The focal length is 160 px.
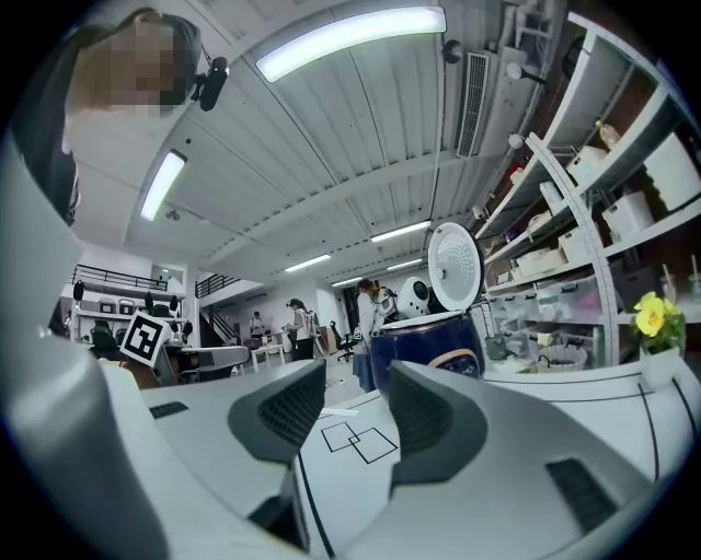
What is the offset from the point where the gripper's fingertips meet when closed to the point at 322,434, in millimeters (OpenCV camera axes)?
(-71, 316, 204)

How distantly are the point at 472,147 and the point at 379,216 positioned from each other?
1970 millimetres

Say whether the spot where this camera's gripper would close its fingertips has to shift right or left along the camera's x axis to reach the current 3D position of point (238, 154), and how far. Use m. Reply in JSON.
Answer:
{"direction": "left", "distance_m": 1.246}

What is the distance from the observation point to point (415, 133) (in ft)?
4.855

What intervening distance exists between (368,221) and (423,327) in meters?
3.168

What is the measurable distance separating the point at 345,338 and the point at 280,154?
396.5cm

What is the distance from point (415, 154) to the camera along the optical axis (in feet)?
5.848

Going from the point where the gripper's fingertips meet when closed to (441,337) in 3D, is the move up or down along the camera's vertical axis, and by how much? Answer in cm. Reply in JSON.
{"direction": "down", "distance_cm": 6.0}

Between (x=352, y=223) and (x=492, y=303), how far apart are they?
109.46 inches

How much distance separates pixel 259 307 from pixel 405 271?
4794 mm

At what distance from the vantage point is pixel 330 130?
1.354 meters

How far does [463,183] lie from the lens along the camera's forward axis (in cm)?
236.5

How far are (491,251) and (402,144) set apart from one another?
1.891 metres

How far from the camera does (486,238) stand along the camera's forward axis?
7.609 feet

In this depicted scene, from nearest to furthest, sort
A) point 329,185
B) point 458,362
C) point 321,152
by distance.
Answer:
point 458,362
point 321,152
point 329,185

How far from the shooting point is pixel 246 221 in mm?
2392

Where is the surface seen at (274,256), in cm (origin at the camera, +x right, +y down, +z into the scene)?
(-193.7, -59.7, 373.9)

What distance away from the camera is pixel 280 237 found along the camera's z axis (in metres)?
3.100

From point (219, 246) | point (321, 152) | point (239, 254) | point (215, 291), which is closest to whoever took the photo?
point (321, 152)

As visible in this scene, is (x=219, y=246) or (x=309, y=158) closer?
(x=309, y=158)

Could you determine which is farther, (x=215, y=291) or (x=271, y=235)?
(x=215, y=291)

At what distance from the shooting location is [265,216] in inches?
94.71

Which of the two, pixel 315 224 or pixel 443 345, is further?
pixel 315 224

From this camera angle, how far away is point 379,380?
37.5 centimetres

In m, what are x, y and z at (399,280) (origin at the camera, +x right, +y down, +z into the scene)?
(1.428, -0.023, 5.275)

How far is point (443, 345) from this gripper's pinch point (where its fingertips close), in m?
0.272

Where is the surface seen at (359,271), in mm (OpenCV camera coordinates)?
(150, -301, 5253)
